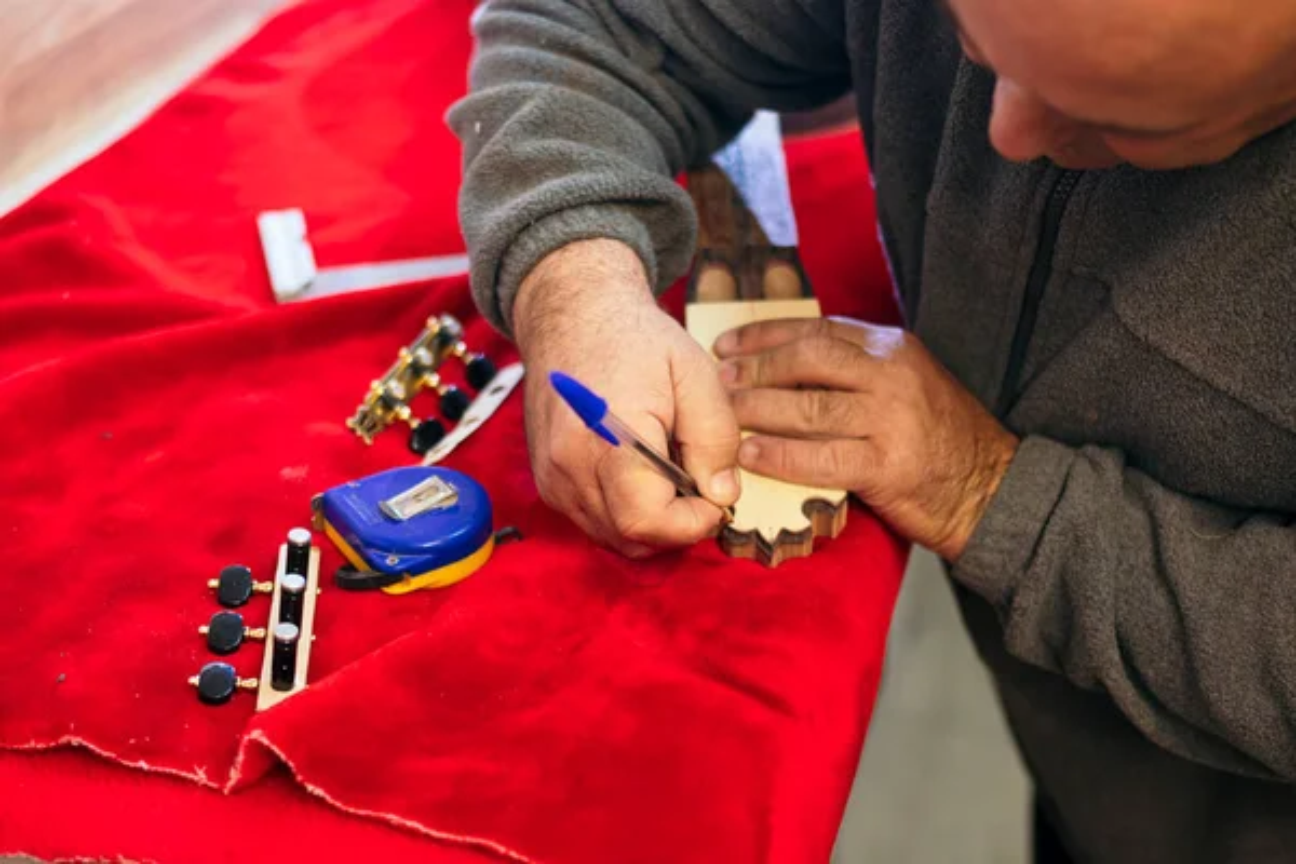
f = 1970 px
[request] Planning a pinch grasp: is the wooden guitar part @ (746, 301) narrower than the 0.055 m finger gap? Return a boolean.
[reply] False
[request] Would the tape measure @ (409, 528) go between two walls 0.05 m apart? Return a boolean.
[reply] False
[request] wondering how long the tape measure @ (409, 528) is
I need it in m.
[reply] 0.103 m.
